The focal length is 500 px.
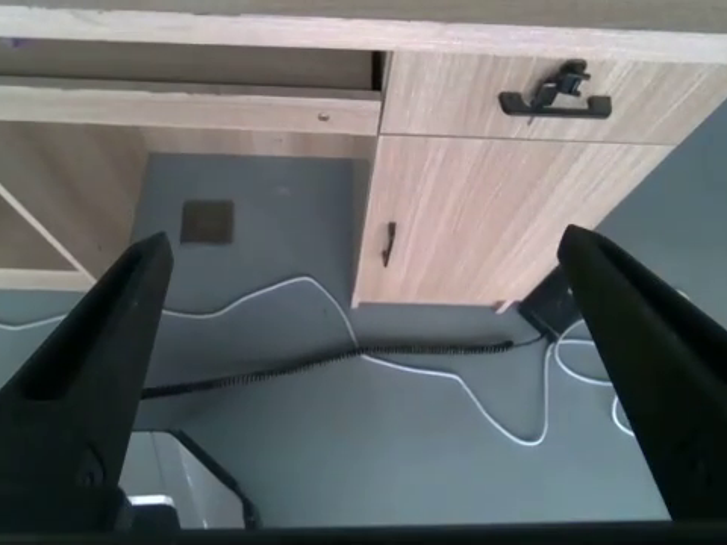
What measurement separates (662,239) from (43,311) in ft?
4.668

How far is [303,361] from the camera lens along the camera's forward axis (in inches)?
39.83

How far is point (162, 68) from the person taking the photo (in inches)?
18.65

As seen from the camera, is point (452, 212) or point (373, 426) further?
point (373, 426)

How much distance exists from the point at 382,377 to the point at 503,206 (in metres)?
0.463

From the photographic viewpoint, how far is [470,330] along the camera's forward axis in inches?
42.67

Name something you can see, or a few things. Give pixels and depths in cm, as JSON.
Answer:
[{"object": "slightly open drawer", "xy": [129, 84], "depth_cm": 47.4}]

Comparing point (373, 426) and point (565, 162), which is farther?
point (373, 426)

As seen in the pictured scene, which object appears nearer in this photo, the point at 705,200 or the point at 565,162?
the point at 565,162

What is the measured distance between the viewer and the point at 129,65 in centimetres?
47.2

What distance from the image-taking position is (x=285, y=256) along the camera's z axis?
1.104 meters

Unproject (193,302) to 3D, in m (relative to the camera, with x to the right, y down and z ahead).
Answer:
(-0.368, 0.063, 1.037)

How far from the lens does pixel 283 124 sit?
1.752 feet

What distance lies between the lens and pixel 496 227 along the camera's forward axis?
29.49 inches

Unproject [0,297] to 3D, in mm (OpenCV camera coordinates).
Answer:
(-784, 54, 1001)

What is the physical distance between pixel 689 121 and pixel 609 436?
68.1 cm

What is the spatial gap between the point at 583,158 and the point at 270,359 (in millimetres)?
683

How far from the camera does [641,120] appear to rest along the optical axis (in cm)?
53.7
